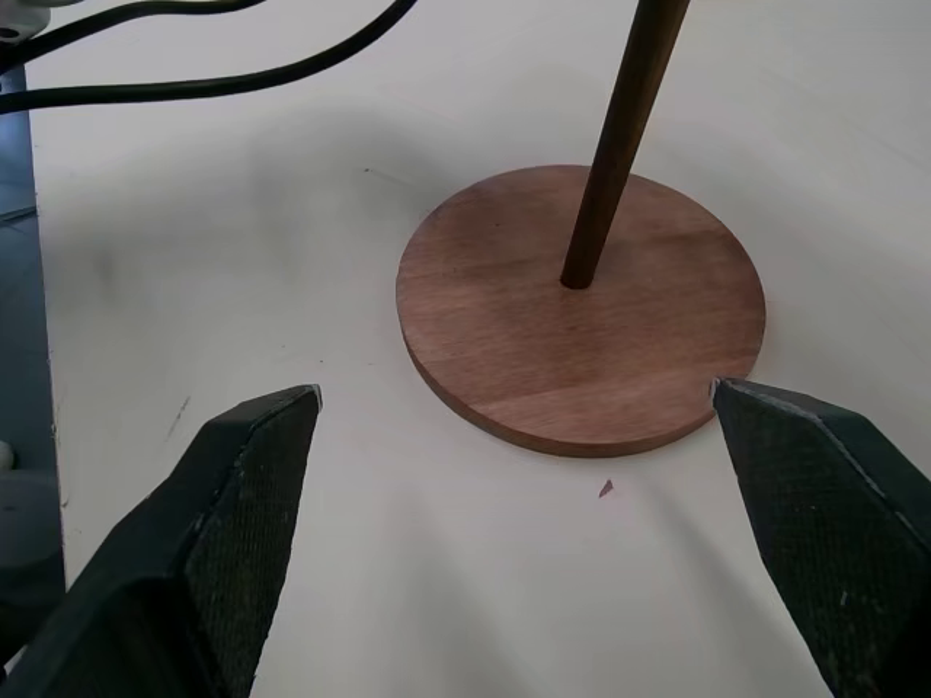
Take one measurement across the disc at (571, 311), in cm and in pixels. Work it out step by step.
Actual span ≈ 13.8 cm
Edges: (399, 311), (764, 311)
Apparent span = 764 - 399 = 365 px
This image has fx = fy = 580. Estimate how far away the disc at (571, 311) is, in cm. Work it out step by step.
Depth = focal length · actual span / apparent span = 580 · 13.8 / 365 = 21.9 cm
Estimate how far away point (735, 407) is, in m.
0.093
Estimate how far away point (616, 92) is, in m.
0.158
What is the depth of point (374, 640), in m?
0.156
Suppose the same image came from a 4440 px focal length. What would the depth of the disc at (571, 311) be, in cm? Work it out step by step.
Depth = focal length · actual span / apparent span = 4440 · 13.8 / 365 = 167.9 cm
